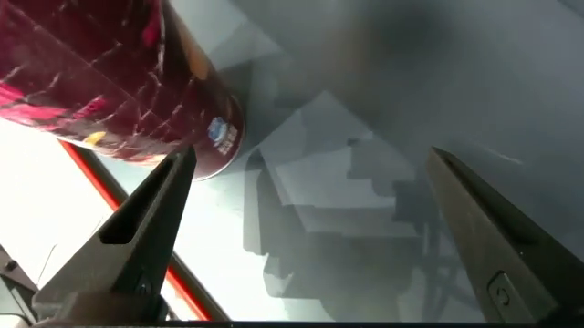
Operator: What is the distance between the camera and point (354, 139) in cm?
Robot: 20.0
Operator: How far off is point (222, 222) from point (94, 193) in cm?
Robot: 9.2
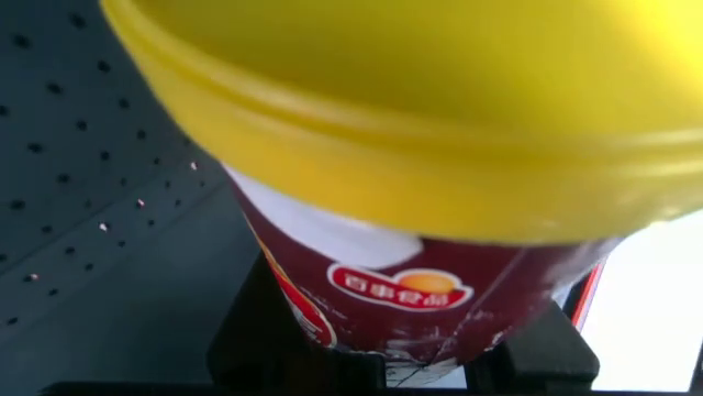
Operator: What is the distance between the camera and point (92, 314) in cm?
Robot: 24.4
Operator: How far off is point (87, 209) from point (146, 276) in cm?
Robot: 6.6
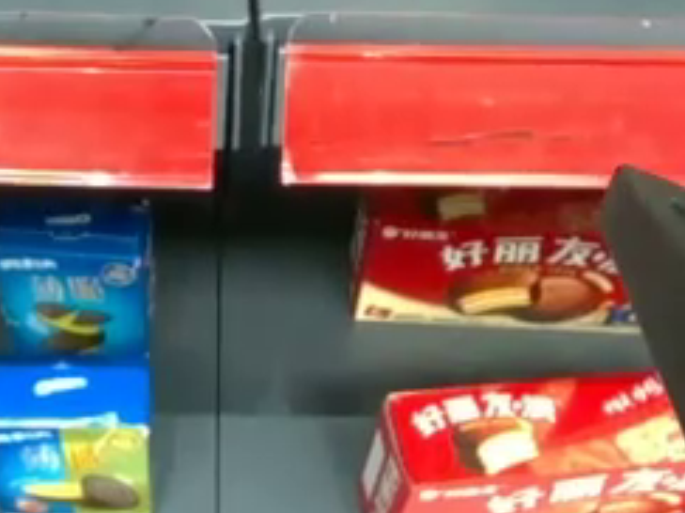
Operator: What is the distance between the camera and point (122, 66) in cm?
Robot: 24.6
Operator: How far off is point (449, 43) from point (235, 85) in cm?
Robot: 6.0
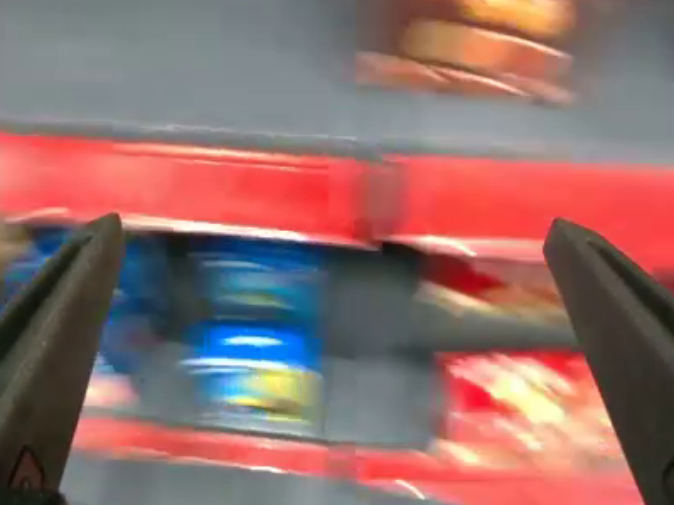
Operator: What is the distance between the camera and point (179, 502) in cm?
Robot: 67.7
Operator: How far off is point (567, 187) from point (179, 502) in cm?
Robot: 62.9
